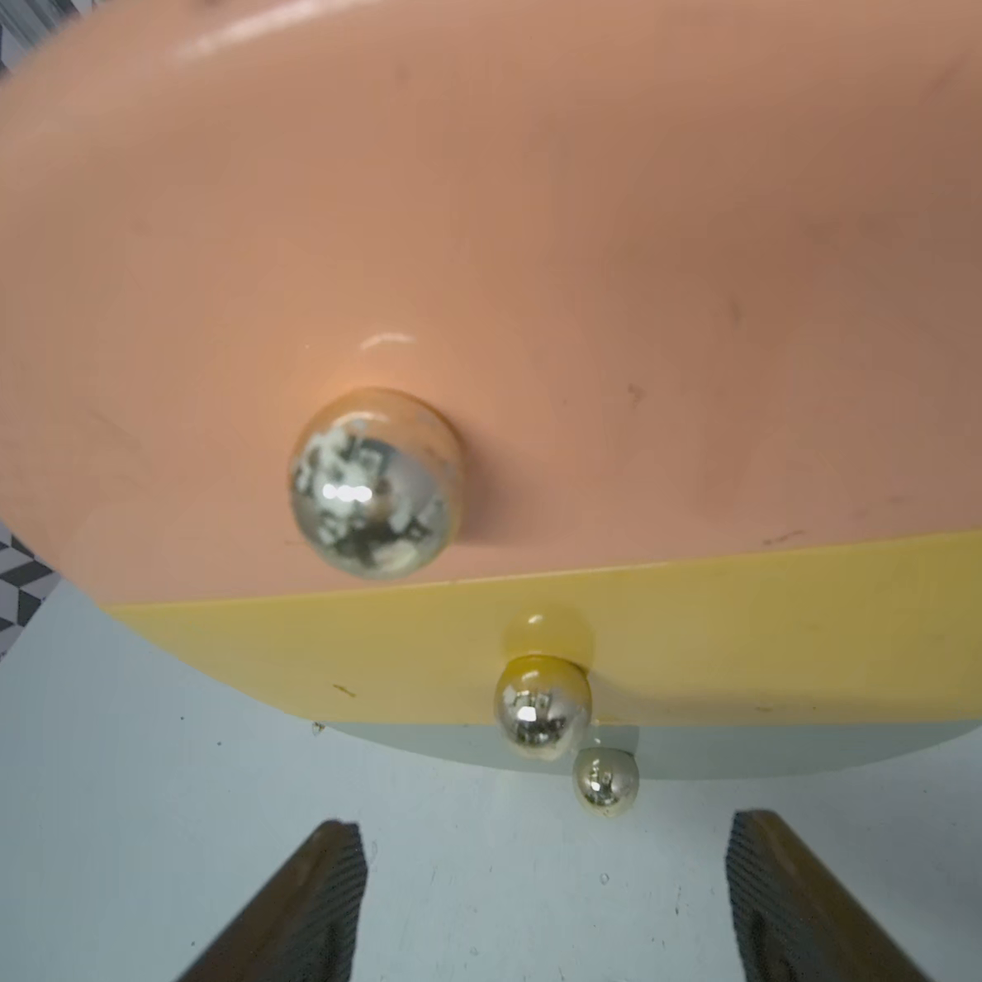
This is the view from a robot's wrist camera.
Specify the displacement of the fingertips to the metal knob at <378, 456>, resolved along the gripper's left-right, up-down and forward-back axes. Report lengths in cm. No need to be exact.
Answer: I'd say 2 cm to the left, 7 cm up and 1 cm back.
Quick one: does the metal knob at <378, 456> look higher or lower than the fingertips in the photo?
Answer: The metal knob at <378, 456> is higher in the photo.
